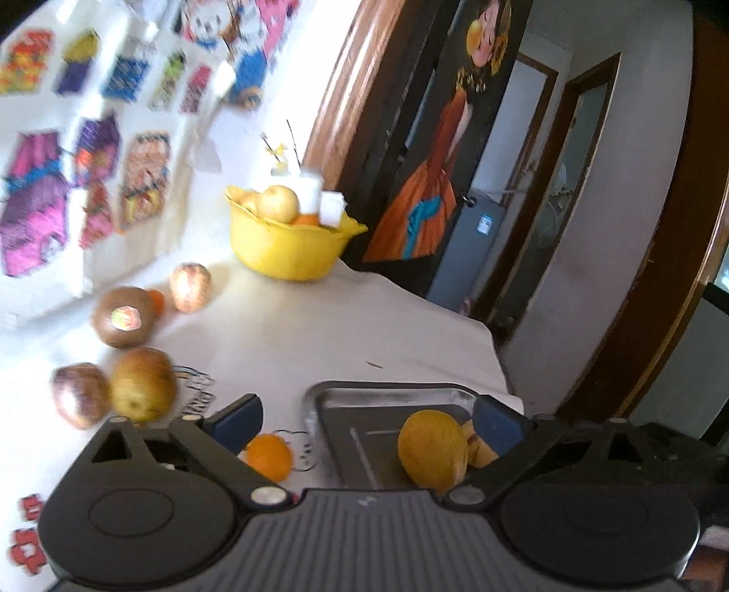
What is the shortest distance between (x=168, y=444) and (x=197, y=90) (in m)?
0.381

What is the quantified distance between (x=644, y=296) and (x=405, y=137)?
2.573ft

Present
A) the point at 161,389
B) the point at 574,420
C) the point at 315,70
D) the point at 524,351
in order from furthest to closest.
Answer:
the point at 524,351 > the point at 574,420 > the point at 315,70 > the point at 161,389

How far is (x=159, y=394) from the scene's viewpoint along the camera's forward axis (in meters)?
0.185

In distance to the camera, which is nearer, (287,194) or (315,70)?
(287,194)

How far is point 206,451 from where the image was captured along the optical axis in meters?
0.074

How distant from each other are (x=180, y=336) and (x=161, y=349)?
2.9 cm

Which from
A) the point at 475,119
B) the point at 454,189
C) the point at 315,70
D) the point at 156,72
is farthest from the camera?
the point at 454,189

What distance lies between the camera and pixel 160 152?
0.279m

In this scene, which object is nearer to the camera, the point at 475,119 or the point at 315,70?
the point at 315,70

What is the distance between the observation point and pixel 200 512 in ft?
0.161

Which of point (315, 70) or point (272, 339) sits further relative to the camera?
point (315, 70)

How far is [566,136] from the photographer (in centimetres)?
180.7

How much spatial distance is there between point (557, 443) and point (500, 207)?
2.019m

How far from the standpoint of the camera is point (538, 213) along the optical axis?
2072 millimetres

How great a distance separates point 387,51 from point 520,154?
201.4 cm

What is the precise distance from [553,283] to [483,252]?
0.592 m

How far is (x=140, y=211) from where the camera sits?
28.5 centimetres

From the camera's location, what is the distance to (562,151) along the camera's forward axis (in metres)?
1.855

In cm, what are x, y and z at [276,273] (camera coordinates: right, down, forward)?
(-12.7, -5.9, 45.6)

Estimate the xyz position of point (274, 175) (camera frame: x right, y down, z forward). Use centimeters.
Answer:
(-12.7, -19.1, 42.0)

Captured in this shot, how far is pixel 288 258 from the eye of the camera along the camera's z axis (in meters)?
0.439

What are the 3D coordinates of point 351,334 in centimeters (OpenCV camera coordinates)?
(-2.1, 2.3, 41.8)
